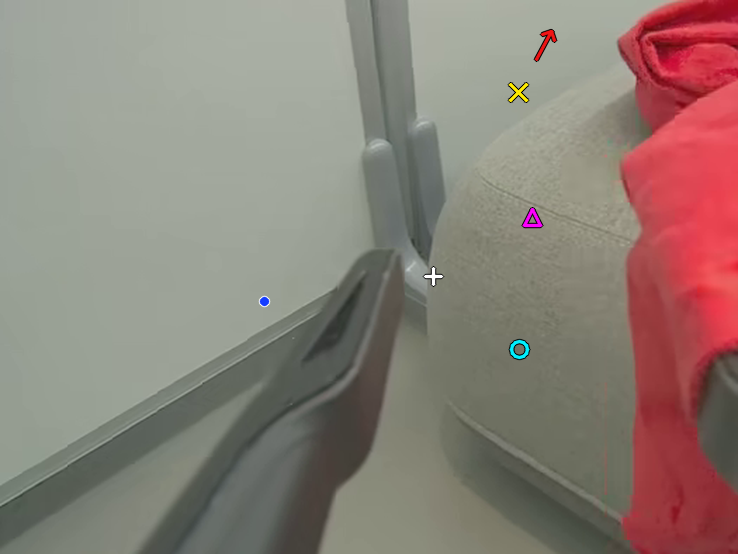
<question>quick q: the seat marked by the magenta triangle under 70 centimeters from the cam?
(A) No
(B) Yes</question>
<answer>B</answer>
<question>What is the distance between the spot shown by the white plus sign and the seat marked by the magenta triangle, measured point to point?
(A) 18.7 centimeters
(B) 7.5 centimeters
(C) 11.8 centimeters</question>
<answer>C</answer>
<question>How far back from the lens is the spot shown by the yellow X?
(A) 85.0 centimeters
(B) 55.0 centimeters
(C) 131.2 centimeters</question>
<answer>A</answer>
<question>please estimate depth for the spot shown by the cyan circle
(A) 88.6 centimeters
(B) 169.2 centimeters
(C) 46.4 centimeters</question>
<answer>C</answer>
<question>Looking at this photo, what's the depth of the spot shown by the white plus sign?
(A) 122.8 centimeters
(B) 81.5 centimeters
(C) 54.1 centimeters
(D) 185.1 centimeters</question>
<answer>C</answer>
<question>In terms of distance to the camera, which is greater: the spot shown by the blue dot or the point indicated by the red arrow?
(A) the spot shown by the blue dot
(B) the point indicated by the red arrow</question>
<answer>B</answer>
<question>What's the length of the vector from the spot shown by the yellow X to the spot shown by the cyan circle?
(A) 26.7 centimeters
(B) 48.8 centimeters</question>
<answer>B</answer>
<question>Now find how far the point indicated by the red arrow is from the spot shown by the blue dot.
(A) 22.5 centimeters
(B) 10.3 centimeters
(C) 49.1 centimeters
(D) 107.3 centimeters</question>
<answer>C</answer>
